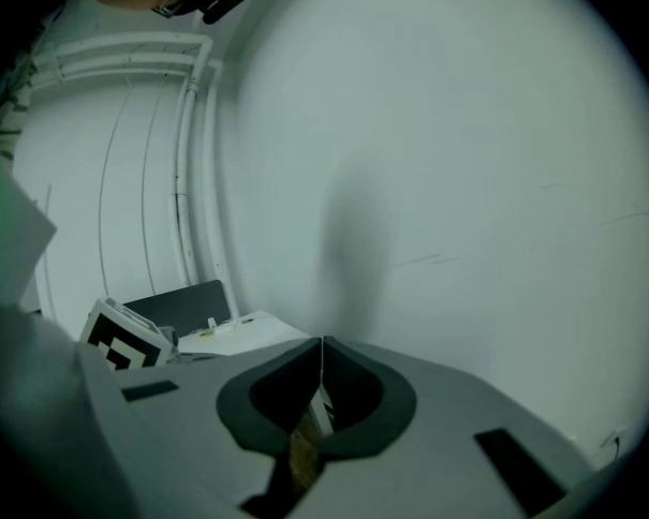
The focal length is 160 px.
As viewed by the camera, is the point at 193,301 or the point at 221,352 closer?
the point at 221,352

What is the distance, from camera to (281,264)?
2.531ft

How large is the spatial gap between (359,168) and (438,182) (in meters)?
0.20

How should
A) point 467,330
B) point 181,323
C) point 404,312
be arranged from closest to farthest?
1. point 467,330
2. point 404,312
3. point 181,323

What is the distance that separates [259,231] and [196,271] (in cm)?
44.3

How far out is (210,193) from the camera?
83.8 centimetres

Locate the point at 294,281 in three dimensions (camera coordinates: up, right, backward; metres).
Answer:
(-0.098, -0.134, -0.714)

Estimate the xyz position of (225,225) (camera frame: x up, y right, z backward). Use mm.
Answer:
(225, -650, -965)

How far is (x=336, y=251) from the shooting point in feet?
1.67

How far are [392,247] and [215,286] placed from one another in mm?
880

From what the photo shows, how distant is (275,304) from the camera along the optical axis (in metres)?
0.91

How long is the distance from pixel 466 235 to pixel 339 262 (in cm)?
34.5

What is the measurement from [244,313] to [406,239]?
1051 mm

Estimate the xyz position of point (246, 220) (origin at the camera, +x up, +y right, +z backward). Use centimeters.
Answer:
(26.3, -52.3, -100.9)

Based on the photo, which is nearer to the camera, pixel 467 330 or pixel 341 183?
pixel 467 330

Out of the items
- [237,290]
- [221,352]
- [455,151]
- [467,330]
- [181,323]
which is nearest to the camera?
[455,151]

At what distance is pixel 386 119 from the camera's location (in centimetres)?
30.9

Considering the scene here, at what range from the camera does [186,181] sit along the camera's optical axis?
0.76 metres

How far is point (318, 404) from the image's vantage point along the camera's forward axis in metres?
0.49

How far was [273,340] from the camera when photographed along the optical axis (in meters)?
0.56

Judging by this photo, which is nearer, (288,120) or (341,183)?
(341,183)

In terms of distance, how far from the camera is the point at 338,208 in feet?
1.55

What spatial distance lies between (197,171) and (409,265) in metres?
1.29
